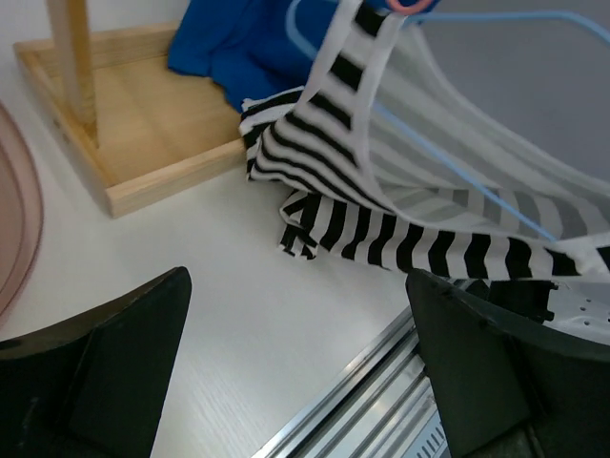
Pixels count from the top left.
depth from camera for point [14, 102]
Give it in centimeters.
From the look of it, point [14, 102] is 46.3 cm from the camera.
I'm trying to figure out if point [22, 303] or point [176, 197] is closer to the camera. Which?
From the camera's viewpoint, the closer of point [22, 303] and point [176, 197] is point [22, 303].
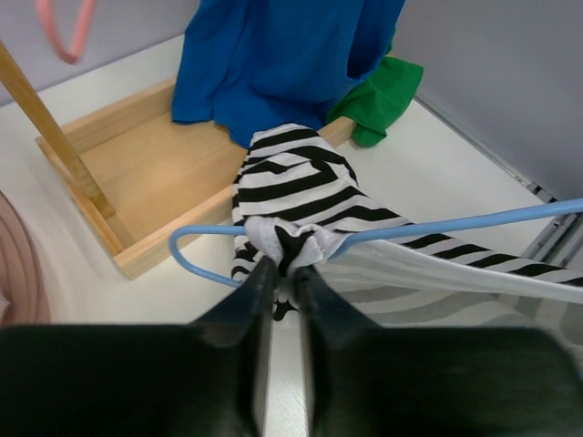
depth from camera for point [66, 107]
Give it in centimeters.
From the look of it, point [66, 107] is 57.5 cm from the camera.
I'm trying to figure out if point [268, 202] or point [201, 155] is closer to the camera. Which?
From the camera's viewpoint, the closer of point [268, 202] and point [201, 155] is point [268, 202].
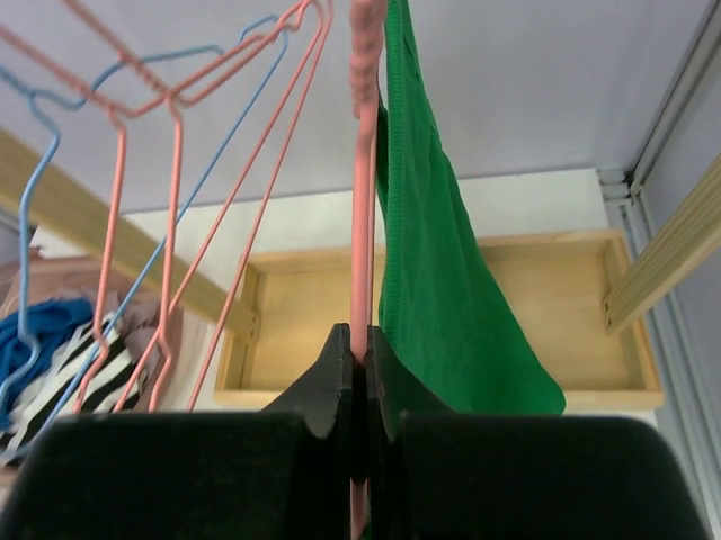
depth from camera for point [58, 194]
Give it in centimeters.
From the look of it, point [58, 194] is 35.2 cm from the camera.
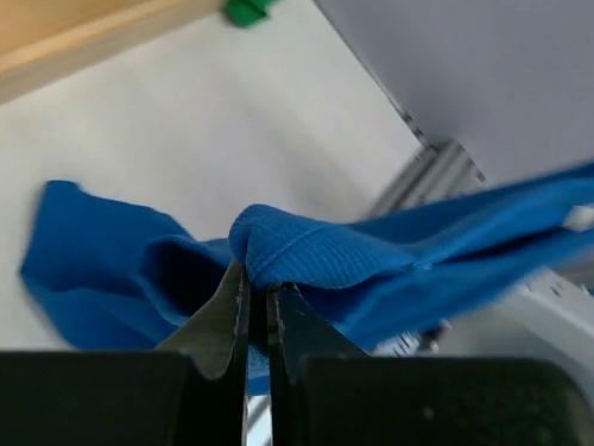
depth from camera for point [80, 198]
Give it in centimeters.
From the look of it, point [80, 198] is 39.5 cm from the camera.
